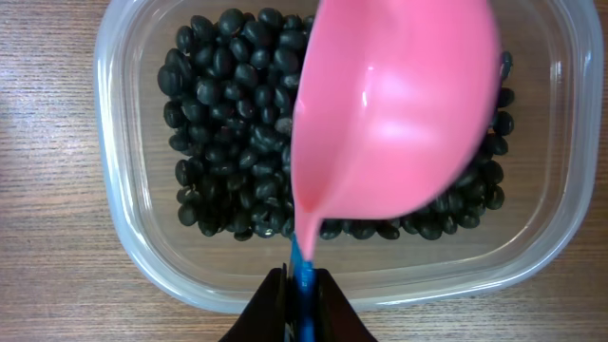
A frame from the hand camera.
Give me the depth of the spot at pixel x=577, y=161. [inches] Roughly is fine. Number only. 7
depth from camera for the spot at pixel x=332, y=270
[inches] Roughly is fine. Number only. 7
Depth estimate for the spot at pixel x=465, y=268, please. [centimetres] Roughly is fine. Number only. 18
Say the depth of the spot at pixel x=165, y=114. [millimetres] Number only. 114
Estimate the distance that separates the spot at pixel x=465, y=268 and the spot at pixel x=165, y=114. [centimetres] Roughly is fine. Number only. 18
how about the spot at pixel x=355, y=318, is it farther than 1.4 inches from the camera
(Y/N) Y
